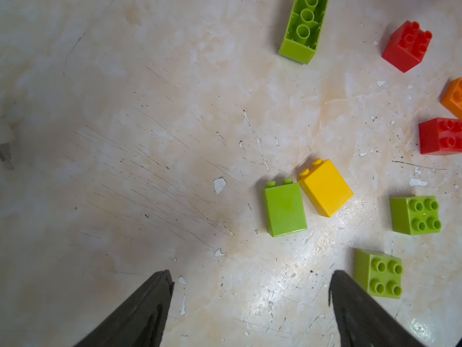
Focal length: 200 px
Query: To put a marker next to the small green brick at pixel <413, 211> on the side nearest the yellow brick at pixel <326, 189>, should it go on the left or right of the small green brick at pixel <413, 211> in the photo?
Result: left
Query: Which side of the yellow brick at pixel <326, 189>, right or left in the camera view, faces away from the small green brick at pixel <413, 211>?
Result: left
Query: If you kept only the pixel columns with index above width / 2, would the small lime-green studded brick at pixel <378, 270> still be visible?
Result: yes
